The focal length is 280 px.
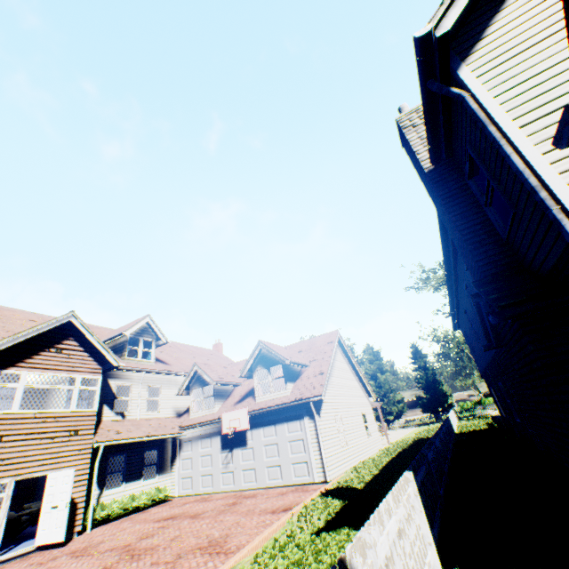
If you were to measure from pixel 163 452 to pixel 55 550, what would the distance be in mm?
6912

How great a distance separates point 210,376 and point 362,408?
1069 centimetres

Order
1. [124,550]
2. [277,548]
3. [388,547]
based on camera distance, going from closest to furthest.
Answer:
[388,547]
[277,548]
[124,550]

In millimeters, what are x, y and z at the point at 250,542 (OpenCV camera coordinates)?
(-861, 6493, 7152)

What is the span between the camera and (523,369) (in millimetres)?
5031

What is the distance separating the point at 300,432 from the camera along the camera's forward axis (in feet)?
45.2

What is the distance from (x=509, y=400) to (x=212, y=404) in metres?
21.1

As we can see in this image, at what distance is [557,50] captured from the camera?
145 inches

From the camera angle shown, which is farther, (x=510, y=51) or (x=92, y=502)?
(x=92, y=502)

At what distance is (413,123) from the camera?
6926 mm

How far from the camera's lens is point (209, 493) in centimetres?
1522

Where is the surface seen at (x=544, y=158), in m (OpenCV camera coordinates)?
(3.07, -1.48, 3.36)

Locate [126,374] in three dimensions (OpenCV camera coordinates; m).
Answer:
(-9.20, 5.26, 16.59)

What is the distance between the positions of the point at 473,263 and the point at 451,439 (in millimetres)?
15568

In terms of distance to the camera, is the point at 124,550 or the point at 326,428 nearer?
the point at 124,550

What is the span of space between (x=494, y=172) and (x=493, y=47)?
1746 millimetres

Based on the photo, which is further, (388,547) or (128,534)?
(128,534)

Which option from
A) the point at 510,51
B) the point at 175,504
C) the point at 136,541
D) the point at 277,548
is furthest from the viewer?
the point at 175,504

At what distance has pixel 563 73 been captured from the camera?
3568 mm

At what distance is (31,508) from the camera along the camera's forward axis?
14.8 m

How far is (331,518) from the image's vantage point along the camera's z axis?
25.5ft

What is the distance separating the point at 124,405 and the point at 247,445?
903cm

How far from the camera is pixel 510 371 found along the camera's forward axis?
9383 mm
